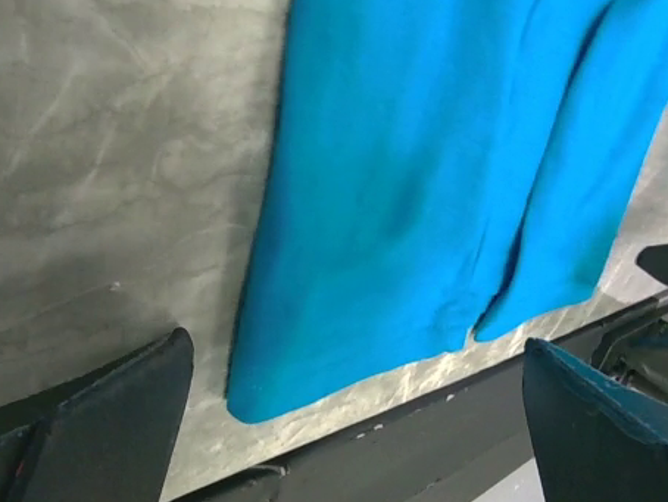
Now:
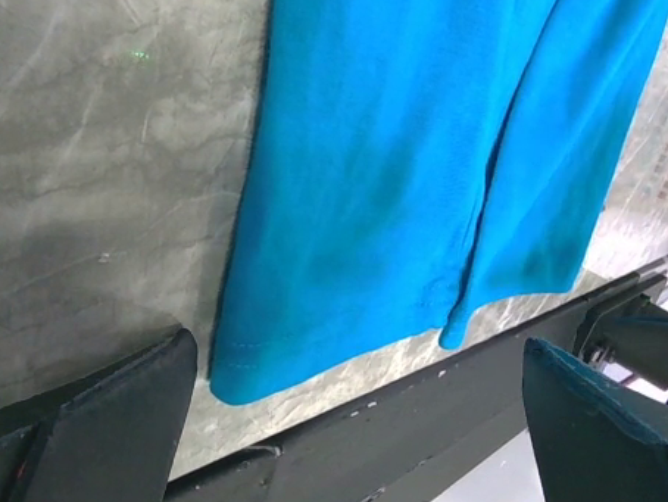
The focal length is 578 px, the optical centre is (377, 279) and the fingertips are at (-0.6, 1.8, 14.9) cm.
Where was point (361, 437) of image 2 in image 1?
[367, 459]
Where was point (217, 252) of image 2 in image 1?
[224, 280]
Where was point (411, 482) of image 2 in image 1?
out of view
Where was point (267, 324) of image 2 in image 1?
[280, 347]
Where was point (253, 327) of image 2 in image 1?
[266, 350]
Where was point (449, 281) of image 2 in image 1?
[461, 306]
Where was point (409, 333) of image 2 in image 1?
[420, 356]
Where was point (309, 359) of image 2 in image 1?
[321, 381]
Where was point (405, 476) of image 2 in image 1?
[413, 498]
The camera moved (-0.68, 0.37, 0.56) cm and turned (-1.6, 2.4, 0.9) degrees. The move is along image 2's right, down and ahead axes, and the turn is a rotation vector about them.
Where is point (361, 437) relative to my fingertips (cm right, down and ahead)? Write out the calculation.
Same point in image 1: (367, 459)
Lens distortion: small
Without the rotation = (367, 459) rotated by (1.6, -2.4, -0.9) degrees = (346, 442)
Parallax in x = 346 - 361 = -15 px
Pixels from centre = 346 - 377 = -31 px
Depth = (focal length * move right - pixels from centre * move ahead) / parallax = (578 * (-0.68) - (-31) * 0.56) / (-15) = (-393.04 - (-17.36)) / (-15) = -375.68 / (-15) = 25.0 cm
Right of the camera = (x - centre x) * depth / focal length = (361 - 377) * 25.0 / 578 = -0.7 cm
Down from the camera = (y - centre y) * depth / focal length = (437 - 279) * 25.0 / 578 = 6.8 cm
Offset = (right, down, depth) - fingertips = (-0.7, 6.8, 25.0) - (-0.6, 1.8, 14.9) = (-0.1, 5.0, 10.1) cm
Between the fingers? no
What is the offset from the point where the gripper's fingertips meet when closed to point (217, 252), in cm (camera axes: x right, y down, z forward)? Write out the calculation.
Same point in image 1: (224, 280)
Lens distortion: small
Without the rotation = (224, 280) rotated by (1.6, -2.4, -0.9) degrees = (198, 266)
Parallax in x = 198 - 217 = -19 px
Pixels from centre = 198 - 377 = -179 px
Depth = (focal length * move right - pixels from centre * move ahead) / parallax = (578 * (-0.68) - (-179) * 0.56) / (-19) = (-393.04 - (-100.24)) / (-19) = -292.8 / (-19) = 15.4 cm
Right of the camera = (x - centre x) * depth / focal length = (217 - 377) * 15.4 / 578 = -4.3 cm
Down from the camera = (y - centre y) * depth / focal length = (252 - 279) * 15.4 / 578 = -0.7 cm
Offset = (right, down, depth) - fingertips = (-4.3, -0.7, 15.4) - (-0.6, 1.8, 14.9) = (-3.7, -2.5, 0.5) cm
Between the fingers? no
